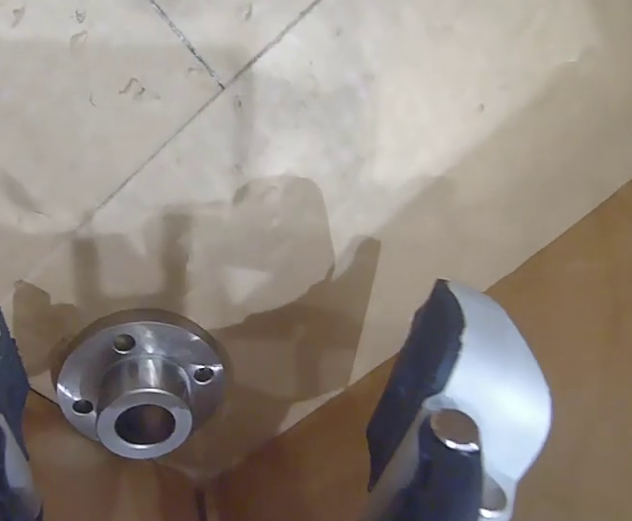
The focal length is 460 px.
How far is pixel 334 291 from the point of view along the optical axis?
0.178m

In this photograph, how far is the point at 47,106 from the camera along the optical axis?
0.118 m

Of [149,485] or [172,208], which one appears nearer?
[172,208]

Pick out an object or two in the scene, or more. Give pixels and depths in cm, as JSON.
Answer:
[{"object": "metal flange", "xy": [144, 387], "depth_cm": 14.9}]

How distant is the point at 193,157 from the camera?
0.138 meters

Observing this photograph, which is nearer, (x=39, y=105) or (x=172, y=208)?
(x=39, y=105)

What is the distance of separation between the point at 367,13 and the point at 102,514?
185mm

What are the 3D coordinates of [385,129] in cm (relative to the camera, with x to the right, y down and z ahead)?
(2.0, -4.1, 15.4)

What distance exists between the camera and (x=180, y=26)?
12.1 centimetres

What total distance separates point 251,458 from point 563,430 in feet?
0.413

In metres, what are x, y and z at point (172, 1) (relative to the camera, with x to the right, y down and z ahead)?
(-0.038, -0.068, 0.118)

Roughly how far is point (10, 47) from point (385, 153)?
0.114m

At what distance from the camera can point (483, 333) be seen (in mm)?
98

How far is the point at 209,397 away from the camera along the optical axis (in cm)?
17.3

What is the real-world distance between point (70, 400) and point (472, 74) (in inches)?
6.90

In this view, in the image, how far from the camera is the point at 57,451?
0.148 m

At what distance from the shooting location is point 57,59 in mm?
114
